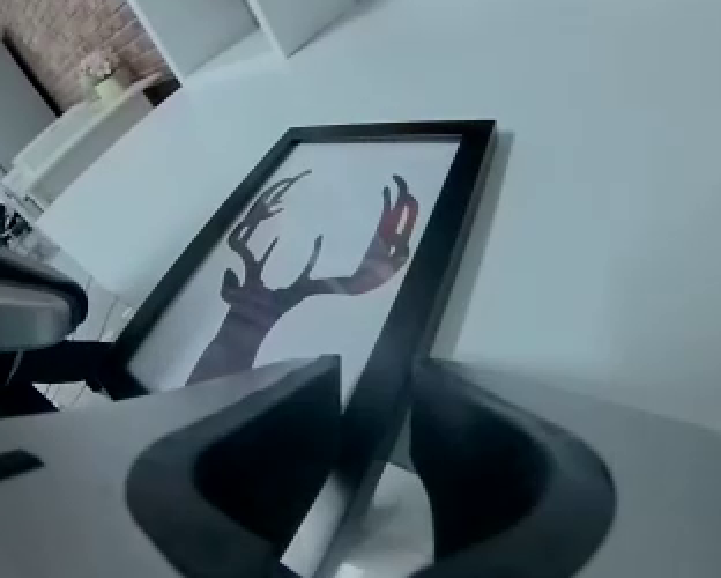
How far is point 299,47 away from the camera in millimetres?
412

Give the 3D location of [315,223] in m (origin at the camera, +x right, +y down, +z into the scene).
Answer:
(-0.021, -0.030, 0.160)

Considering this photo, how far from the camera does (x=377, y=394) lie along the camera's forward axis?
0.423ft

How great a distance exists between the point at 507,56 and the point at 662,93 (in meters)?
0.119

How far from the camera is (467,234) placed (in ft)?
0.478

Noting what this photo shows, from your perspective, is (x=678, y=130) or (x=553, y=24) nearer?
(x=678, y=130)

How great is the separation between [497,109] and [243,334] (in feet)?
0.613

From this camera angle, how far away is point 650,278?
0.352ft

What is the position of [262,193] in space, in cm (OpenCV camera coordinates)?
(-5.6, -5.2, 18.8)

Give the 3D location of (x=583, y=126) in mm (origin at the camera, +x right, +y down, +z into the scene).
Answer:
(121, -82, 152)

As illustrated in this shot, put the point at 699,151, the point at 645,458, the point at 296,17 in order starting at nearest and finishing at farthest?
the point at 645,458, the point at 699,151, the point at 296,17

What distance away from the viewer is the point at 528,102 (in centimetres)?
17.7

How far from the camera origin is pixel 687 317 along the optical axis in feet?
0.314

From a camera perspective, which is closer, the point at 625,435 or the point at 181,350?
the point at 625,435

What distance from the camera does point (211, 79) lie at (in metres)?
0.485

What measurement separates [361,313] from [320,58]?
0.348 m

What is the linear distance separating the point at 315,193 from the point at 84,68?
57.88 inches

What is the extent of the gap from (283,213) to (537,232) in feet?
0.394

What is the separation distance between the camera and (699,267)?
10.0cm

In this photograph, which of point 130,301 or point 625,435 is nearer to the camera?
point 625,435

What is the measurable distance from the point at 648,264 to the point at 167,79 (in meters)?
1.407

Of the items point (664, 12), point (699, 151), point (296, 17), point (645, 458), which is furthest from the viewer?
point (296, 17)

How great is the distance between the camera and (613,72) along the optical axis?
0.529 feet
